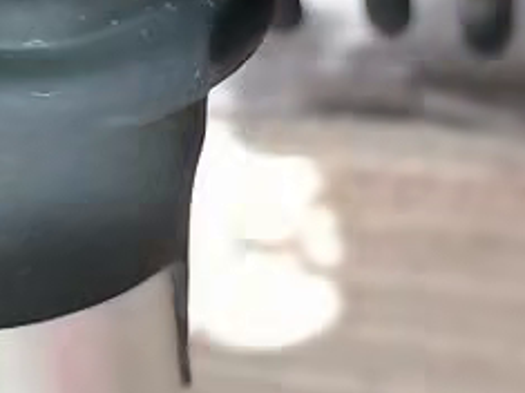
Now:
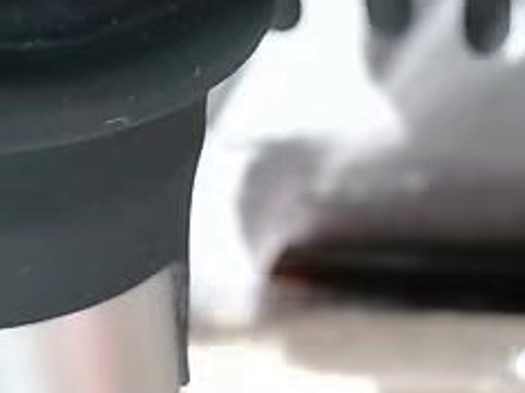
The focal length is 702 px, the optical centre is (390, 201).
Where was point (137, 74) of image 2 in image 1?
on the gripper
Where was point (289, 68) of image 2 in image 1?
out of view
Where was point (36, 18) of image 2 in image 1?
on the gripper
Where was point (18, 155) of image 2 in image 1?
on the gripper
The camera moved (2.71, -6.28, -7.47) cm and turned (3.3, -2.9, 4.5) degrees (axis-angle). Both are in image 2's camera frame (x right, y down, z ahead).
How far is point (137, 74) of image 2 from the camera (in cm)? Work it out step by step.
Same point in image 1: it moves with the camera, so can't triangulate
Depth: about 6.5 cm
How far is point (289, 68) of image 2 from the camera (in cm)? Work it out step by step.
Same point in image 1: out of view, so can't triangulate
Depth: about 60.7 cm
